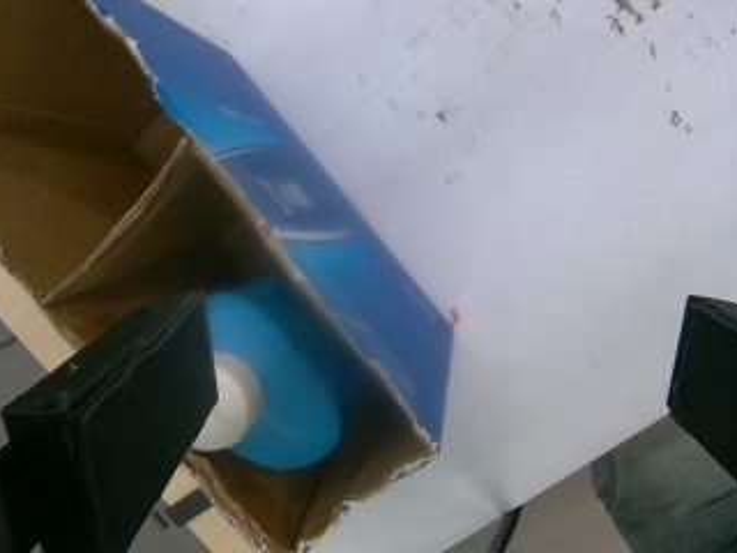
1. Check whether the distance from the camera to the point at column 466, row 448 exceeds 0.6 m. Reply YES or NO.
NO
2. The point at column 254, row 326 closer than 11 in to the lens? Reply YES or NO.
YES
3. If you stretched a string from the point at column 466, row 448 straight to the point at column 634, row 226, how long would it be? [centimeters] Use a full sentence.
Measured in 3D, the distance from the point at column 466, row 448 to the point at column 634, row 226 is 19.4 cm.
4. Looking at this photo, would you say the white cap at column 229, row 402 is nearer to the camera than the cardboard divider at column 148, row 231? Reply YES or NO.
YES
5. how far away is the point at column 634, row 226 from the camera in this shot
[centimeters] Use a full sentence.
The camera is separated from the point at column 634, row 226 by 31.6 cm.
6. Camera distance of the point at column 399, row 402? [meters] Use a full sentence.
Seen from the camera, the point at column 399, row 402 lies at a depth of 0.190 m.
